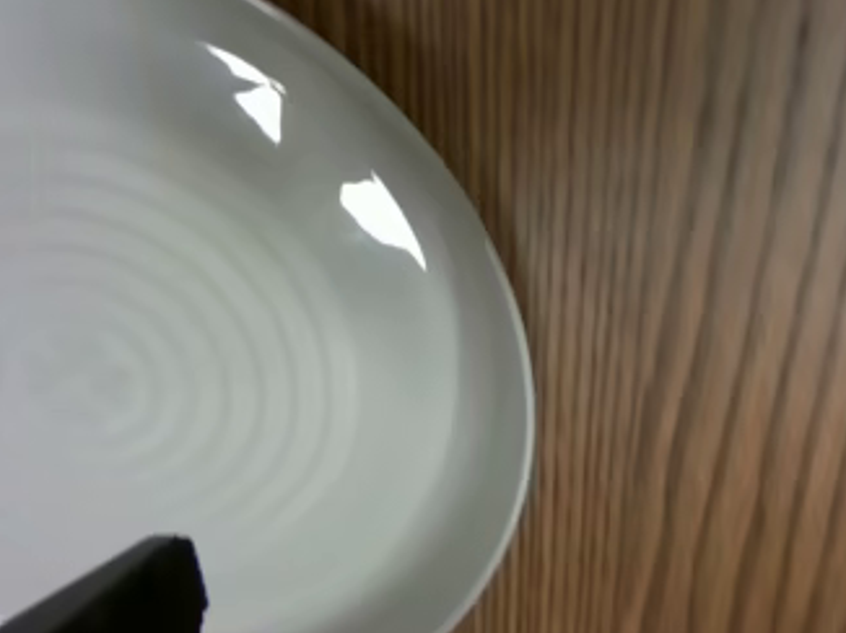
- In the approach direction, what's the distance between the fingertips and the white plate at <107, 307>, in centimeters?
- approximately 7.5 centimeters
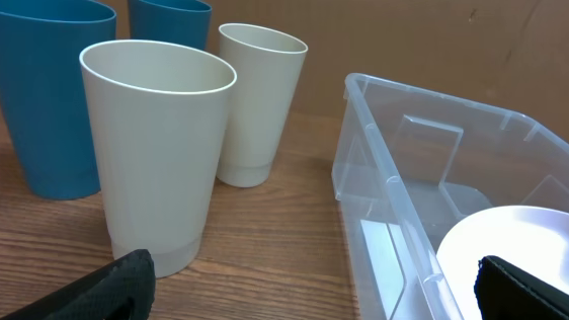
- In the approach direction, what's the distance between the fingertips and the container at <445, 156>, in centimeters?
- approximately 33.7 centimeters
